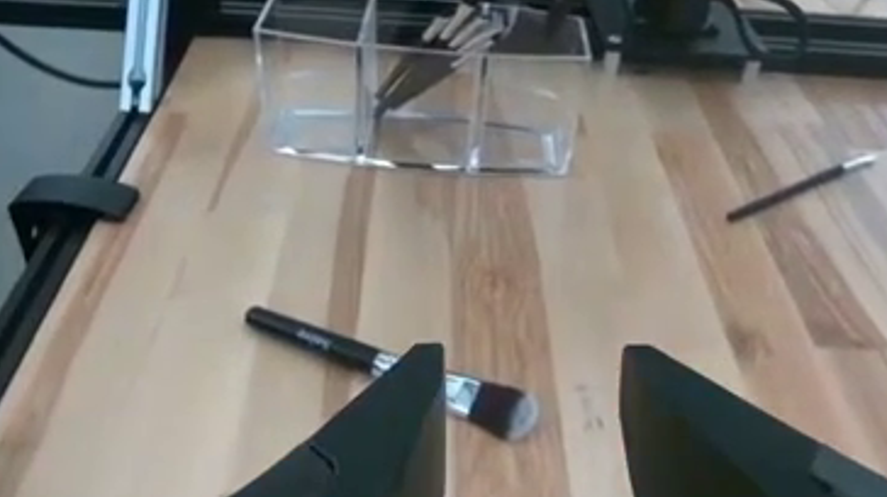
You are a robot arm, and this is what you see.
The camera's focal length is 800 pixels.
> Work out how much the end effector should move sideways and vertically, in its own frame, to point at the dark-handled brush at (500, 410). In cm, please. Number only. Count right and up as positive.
[0.6, -12.3]
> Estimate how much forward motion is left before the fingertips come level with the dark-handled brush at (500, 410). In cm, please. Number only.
18.1
